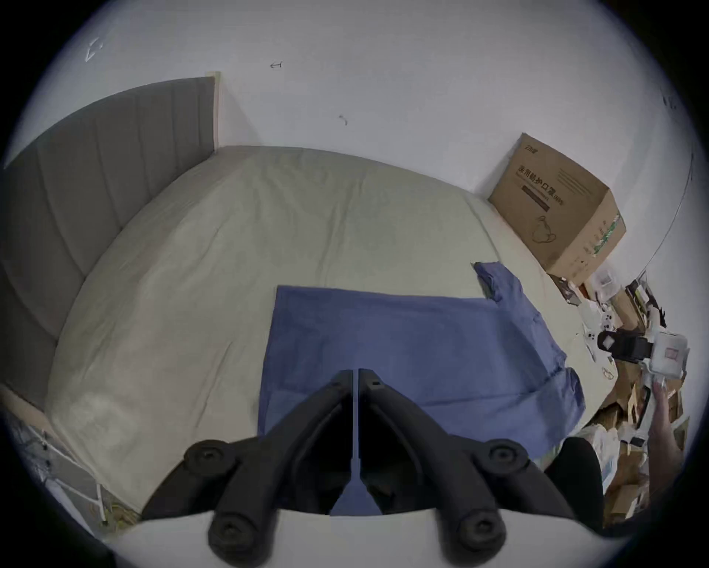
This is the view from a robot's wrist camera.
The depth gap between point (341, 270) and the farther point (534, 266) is 28.0 cm.
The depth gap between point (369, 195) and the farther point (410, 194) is 9.5 cm.
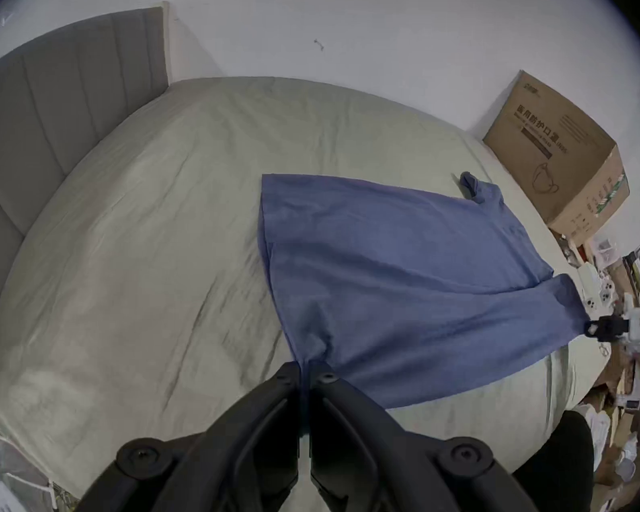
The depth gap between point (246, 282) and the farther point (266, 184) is 8.9 cm.
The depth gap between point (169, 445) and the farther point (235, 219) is 23.7 cm.
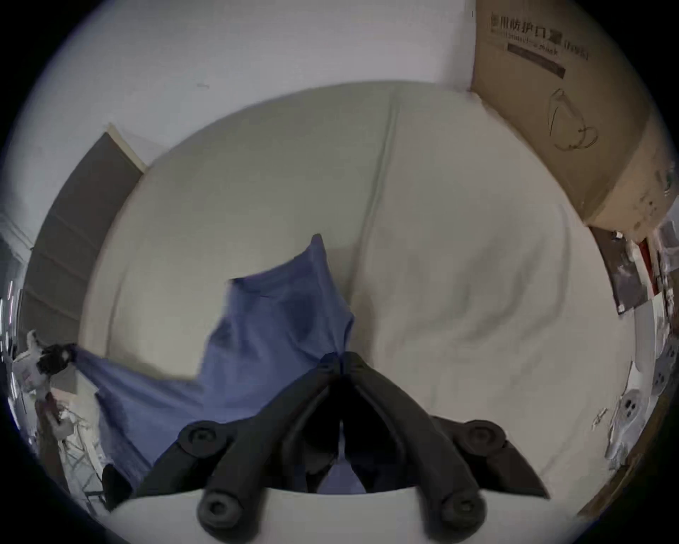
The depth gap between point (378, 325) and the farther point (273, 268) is 3.5 cm.
